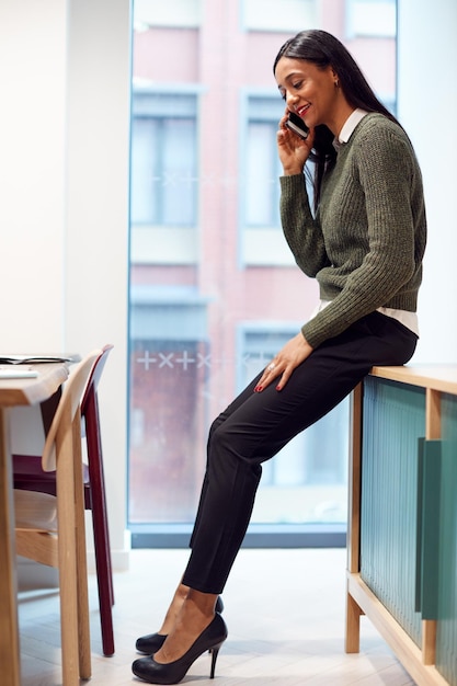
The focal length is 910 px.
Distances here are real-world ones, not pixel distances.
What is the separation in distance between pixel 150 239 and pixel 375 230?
1728mm

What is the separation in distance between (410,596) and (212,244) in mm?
2058

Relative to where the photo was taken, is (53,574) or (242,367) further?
(242,367)

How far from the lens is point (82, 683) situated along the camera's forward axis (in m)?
2.14

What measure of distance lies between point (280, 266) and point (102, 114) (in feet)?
3.00

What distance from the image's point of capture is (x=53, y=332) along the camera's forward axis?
3.04 metres

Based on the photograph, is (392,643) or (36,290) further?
(36,290)

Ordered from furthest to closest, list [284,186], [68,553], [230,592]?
1. [230,592]
2. [284,186]
3. [68,553]

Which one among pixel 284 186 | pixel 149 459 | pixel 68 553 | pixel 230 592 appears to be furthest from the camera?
pixel 149 459

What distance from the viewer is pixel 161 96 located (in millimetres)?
3590

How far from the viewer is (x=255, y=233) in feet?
12.0

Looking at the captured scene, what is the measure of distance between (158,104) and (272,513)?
5.61ft

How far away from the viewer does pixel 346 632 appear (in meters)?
2.38

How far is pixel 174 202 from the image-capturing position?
3623mm

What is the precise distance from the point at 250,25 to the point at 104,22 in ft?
2.06

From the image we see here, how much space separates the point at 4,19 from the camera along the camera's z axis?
9.91ft

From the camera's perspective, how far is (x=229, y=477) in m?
2.10

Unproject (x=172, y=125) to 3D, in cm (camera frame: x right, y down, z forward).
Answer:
(-22, -86, 360)

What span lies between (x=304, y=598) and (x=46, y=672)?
0.95 meters

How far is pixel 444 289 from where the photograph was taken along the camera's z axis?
139 inches

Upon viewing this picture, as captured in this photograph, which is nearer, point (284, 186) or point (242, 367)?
point (284, 186)

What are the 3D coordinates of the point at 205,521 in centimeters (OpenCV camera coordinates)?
(-5, 41, 210)

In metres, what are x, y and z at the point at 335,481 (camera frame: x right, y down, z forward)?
(0.44, 0.57, 3.73)
